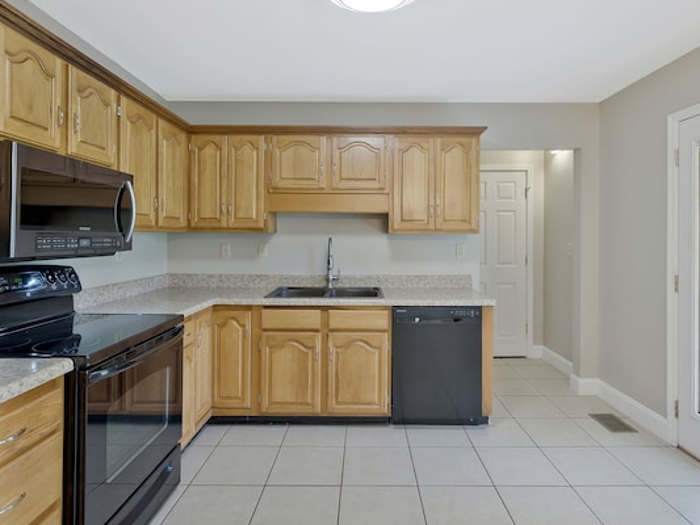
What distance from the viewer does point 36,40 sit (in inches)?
68.6

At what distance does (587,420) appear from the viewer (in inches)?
121

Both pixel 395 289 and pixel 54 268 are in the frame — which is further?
pixel 395 289

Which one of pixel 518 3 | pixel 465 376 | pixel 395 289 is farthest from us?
pixel 395 289

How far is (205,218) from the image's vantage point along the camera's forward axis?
3.25 metres

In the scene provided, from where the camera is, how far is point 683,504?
2084mm

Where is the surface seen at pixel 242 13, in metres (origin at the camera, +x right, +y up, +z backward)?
(-0.55, 1.28, -2.21)

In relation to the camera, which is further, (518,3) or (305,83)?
(305,83)

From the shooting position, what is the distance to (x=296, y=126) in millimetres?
3177

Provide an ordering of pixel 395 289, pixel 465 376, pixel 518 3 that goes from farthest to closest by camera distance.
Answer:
1. pixel 395 289
2. pixel 465 376
3. pixel 518 3

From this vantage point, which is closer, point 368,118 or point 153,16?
point 153,16

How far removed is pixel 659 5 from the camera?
2.08m

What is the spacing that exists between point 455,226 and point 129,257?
7.67 ft

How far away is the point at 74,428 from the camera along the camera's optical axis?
1.50 meters

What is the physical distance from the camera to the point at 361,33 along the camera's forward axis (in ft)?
7.82

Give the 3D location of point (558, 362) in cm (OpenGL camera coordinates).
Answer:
(207, -99, -427)

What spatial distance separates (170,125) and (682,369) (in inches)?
143

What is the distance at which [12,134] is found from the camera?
162 cm

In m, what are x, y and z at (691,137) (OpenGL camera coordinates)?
(2.01, 0.74, -2.51)

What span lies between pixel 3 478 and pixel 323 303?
1.90m

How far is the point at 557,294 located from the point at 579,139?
5.11 ft

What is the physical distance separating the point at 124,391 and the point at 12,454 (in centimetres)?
52

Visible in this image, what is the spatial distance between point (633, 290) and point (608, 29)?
1.77 m
